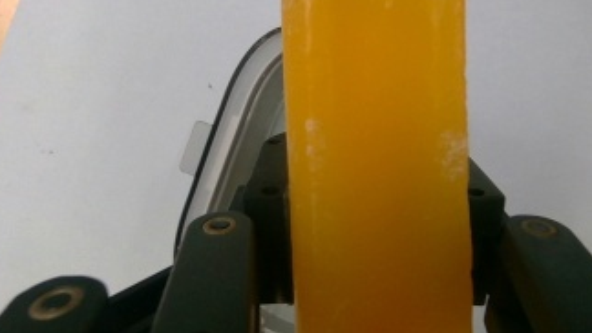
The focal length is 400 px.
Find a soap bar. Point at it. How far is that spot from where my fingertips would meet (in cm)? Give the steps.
Where the fingertips would meet: at (348, 158), depth ≈ 10.8 cm
Soap bar: at (371, 32), depth ≈ 7.2 cm
Forward = object depth - fingertip depth = 7.2 - 10.8 = -3.6 cm
Right of the fingertips ≈ 0.3 cm
Down from the fingertips ≈ -2.1 cm
Straight-line distance = √(forward² + right² + down²) = √((-3.6)² + 0.3² + (-2.1)²) = 4.2 cm
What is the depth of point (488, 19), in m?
0.20
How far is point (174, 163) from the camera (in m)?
0.22
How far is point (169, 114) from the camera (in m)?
0.22
